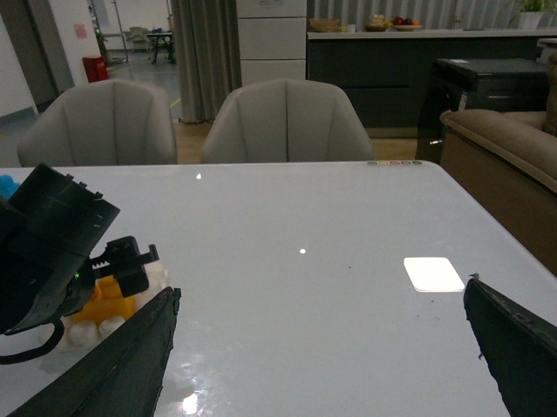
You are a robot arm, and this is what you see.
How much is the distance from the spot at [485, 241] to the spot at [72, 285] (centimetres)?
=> The distance is about 59.9 cm.
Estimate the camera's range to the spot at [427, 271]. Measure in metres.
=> Around 0.516 m.
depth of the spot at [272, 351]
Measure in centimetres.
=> About 39.6 cm.
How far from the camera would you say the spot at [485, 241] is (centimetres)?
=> About 58.3 cm.
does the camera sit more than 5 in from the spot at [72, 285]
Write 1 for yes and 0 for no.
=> 1
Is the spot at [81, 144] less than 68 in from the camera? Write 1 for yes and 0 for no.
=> 1
